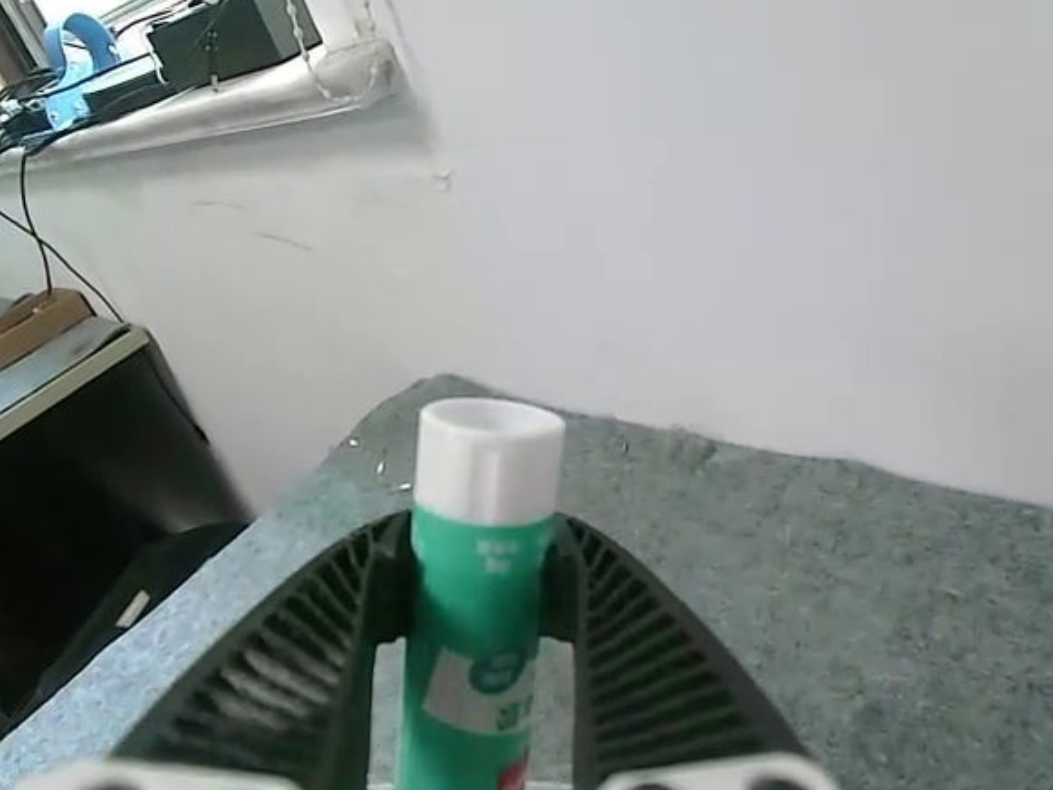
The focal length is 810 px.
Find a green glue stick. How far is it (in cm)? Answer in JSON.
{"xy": [484, 616], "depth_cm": 11.7}
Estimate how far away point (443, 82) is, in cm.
52.3
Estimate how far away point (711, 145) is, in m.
0.44
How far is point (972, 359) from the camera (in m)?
0.42
